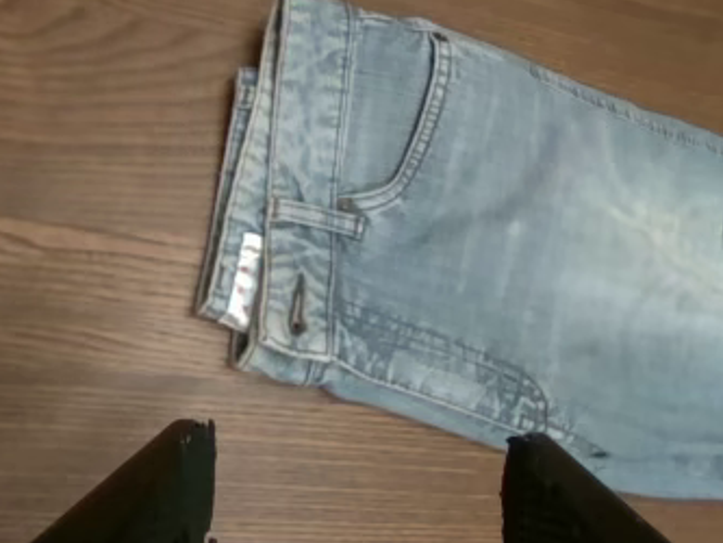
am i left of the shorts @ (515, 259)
yes
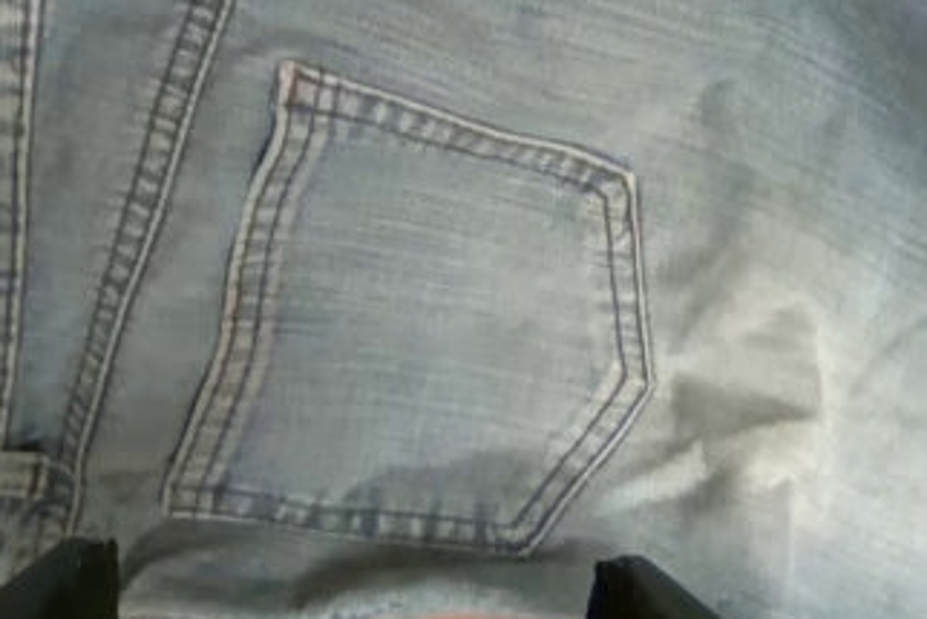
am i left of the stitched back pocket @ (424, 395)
yes
